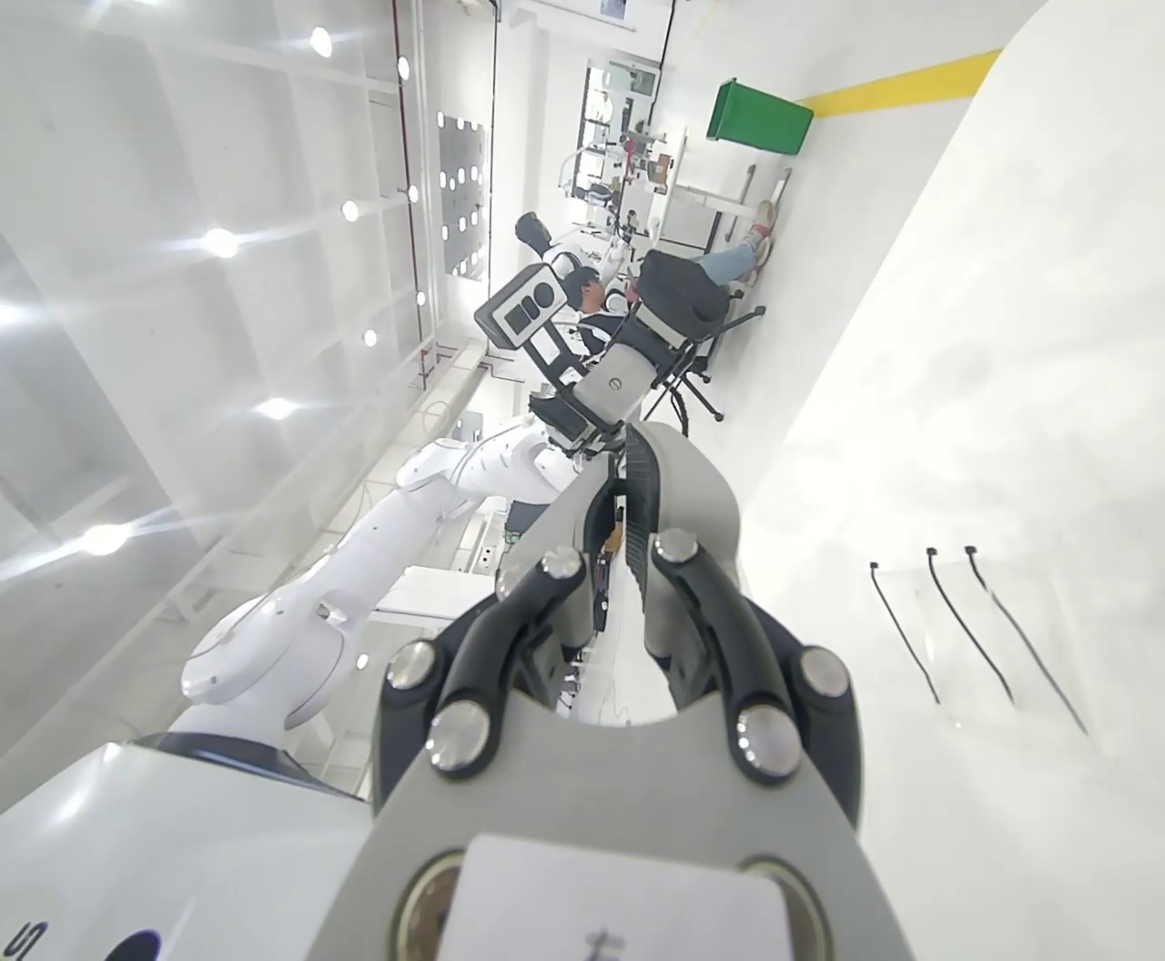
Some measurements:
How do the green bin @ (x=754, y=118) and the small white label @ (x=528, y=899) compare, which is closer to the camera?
small white label
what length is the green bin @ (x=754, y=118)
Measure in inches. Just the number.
19.5
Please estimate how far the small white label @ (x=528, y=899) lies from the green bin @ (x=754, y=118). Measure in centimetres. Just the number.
273.2
